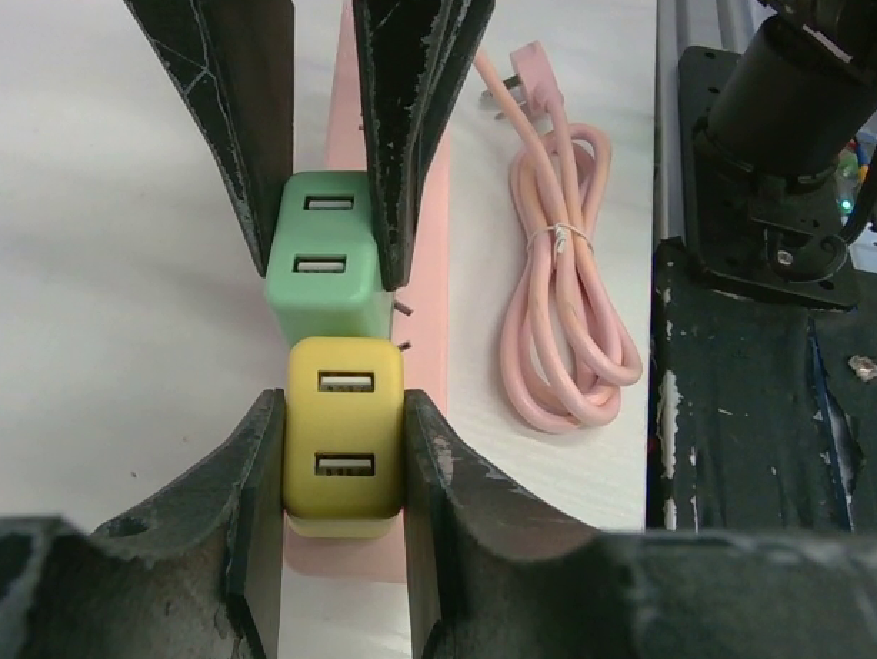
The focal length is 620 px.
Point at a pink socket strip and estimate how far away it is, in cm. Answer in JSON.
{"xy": [319, 556], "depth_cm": 16.6}
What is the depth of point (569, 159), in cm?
29.0
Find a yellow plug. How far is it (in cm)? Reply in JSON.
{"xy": [344, 492], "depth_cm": 12.4}
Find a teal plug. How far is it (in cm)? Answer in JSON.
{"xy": [327, 299], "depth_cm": 13.7}
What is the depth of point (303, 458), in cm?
12.7
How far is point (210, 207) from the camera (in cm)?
28.8
